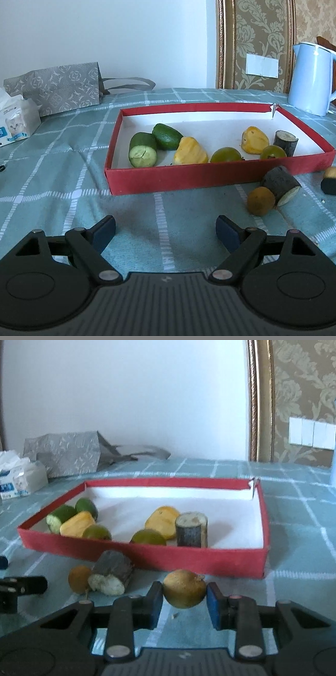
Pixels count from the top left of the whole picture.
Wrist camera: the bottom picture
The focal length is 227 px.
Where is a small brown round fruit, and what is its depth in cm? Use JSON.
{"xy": [184, 588], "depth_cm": 13.4}
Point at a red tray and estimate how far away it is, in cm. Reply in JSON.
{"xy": [208, 560], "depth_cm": 20.1}
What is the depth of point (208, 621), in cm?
16.8
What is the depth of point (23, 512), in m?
0.389
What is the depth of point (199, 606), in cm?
18.2
